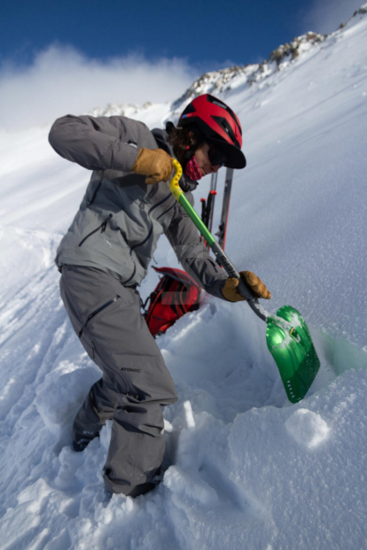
Figure out whether the red backpack or the green snow shovel is nearer the camera. Format: JSON
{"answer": "green snow shovel"}
Q: distance between the red backpack @ (170,299) and the red helmet @ (216,127)? [meters] Format: JSON
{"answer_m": 0.93}
What's the depth of the shovel shaft in this frame? [meters] Format: JSON
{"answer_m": 1.39}
Tell me the distance between the camera and the man. [meters] Format: JSON
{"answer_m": 1.21}
